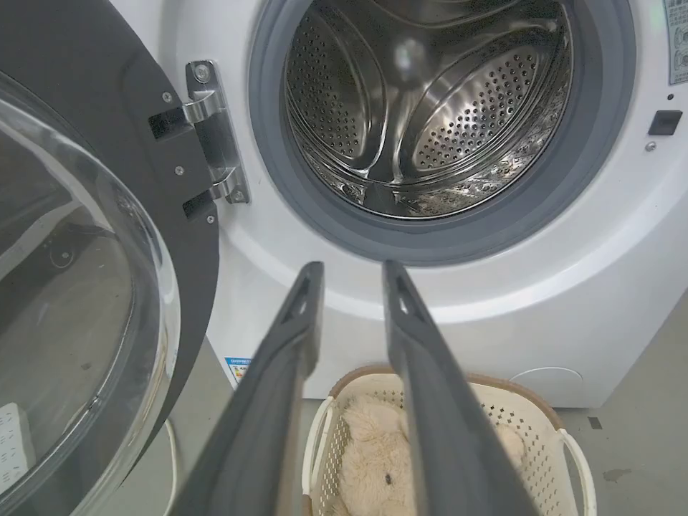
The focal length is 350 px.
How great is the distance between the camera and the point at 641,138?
0.971 ft

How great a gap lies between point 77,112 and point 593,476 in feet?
2.38

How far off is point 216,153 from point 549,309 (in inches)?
16.19

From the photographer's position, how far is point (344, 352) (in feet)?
1.65

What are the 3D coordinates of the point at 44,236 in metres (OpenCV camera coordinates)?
(-0.188, -0.014, 0.218)

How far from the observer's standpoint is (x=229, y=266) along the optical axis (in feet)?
1.38

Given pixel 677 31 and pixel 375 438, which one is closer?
pixel 677 31

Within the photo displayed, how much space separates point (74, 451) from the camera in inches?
10.25

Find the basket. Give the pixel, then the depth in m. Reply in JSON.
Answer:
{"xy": [546, 443], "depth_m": 0.424}

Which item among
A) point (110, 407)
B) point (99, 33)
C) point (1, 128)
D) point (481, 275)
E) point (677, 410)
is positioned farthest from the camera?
point (677, 410)

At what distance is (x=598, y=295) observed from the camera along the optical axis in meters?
0.39

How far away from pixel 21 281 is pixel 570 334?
21.38 inches

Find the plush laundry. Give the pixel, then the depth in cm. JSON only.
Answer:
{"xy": [374, 465], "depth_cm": 40.4}

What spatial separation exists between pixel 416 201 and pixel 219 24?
0.29 m

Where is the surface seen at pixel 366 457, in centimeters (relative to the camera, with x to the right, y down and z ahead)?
(2.5, 23.4, 41.2)

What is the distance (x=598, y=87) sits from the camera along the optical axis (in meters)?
0.28

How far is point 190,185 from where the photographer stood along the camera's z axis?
30.3 centimetres

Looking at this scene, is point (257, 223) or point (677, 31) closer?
point (677, 31)

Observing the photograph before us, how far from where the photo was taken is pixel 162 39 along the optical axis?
0.28m
